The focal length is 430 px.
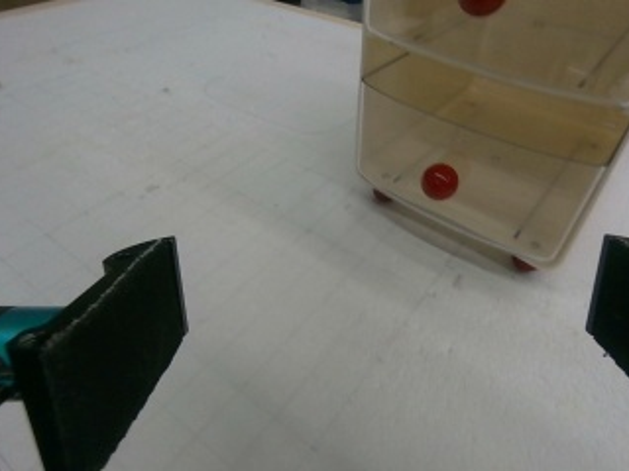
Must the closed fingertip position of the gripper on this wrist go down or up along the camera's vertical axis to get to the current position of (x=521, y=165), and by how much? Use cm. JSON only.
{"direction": "up", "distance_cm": 3.8}

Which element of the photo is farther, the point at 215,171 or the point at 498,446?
the point at 215,171

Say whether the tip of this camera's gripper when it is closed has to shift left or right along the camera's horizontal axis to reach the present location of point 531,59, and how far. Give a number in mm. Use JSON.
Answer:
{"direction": "right", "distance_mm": 69}

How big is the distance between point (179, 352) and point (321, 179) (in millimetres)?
145

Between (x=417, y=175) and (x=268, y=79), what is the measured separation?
23.3 cm

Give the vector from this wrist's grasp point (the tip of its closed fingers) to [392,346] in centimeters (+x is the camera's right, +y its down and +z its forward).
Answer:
(2.0, 4.5, 8.3)

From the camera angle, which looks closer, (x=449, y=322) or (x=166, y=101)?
(x=449, y=322)

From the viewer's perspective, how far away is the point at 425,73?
0.642ft

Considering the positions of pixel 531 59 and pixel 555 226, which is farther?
pixel 555 226

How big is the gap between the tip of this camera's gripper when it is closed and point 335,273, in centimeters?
11.6

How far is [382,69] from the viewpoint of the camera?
209 millimetres

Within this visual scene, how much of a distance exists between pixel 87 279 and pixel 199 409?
9.9cm

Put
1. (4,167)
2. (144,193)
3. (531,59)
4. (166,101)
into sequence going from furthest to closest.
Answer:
(166,101) > (4,167) > (144,193) > (531,59)

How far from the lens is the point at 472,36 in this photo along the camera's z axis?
17.1cm

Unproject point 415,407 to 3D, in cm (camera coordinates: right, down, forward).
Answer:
(4.2, 7.1, 17.3)

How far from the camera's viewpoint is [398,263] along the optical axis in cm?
23.1

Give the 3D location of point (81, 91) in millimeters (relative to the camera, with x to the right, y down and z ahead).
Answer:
(-205, -128, 388)

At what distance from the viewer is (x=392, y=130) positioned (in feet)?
0.727

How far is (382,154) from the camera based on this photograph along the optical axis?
0.233m

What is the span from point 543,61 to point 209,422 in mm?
192

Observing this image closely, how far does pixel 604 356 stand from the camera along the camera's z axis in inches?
7.37

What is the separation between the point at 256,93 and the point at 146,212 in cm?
17.0

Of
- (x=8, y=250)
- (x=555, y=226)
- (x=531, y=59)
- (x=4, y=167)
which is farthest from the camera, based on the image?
(x=4, y=167)

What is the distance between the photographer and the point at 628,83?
0.474ft

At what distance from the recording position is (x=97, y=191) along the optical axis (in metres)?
0.281

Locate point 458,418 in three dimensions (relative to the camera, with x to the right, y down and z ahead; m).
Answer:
(0.059, 0.074, 0.169)

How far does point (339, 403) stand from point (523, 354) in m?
0.088
